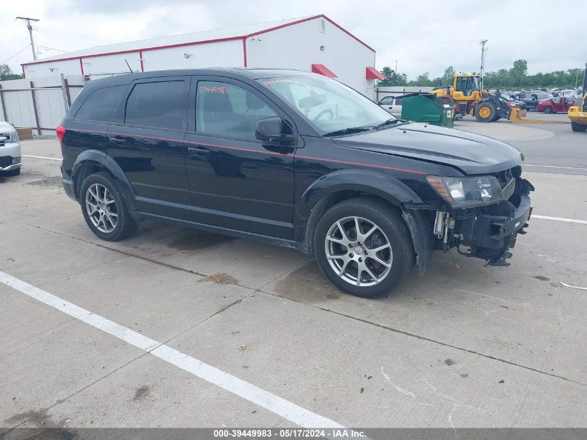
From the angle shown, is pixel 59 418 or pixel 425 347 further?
pixel 425 347

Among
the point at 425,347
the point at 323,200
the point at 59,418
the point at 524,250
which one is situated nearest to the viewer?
the point at 59,418

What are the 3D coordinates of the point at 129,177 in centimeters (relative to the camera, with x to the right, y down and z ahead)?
(-178, -46, 525)

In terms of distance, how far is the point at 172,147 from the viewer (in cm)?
478

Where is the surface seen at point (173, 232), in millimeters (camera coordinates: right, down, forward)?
(-1503, 157, 6057)

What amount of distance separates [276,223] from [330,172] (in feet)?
2.48

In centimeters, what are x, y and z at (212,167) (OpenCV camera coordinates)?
(-76, -49, 457)

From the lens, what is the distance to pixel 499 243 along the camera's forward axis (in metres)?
3.65

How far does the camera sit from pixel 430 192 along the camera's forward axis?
3561 mm

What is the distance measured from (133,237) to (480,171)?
13.3 feet

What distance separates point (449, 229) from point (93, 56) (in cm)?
3218

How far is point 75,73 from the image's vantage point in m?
33.3

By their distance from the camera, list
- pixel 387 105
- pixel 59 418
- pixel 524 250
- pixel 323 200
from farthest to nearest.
pixel 387 105, pixel 524 250, pixel 323 200, pixel 59 418

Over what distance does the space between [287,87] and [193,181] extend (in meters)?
1.29

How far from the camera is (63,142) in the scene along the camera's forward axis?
5830mm

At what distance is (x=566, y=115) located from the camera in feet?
99.7

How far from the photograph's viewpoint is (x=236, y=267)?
15.8 feet

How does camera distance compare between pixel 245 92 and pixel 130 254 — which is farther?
pixel 130 254

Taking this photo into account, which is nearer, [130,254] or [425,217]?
[425,217]

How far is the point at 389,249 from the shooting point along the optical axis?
3.85 m

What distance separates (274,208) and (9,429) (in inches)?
99.1

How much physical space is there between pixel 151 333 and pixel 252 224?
1.39m

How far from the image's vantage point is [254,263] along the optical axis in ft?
16.1
